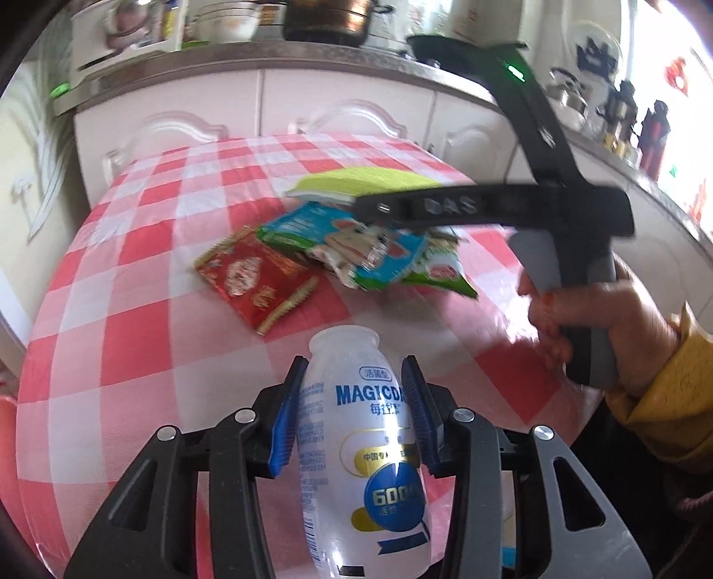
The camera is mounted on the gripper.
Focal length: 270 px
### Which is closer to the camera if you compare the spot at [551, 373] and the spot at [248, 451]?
The nearer to the camera, of the spot at [551, 373] and the spot at [248, 451], is the spot at [248, 451].

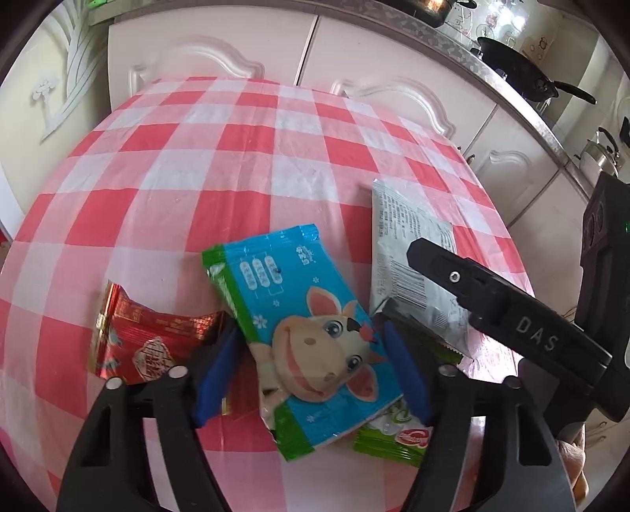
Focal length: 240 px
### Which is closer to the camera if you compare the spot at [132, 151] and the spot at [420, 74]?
The nearer to the camera, of the spot at [132, 151] and the spot at [420, 74], is the spot at [132, 151].

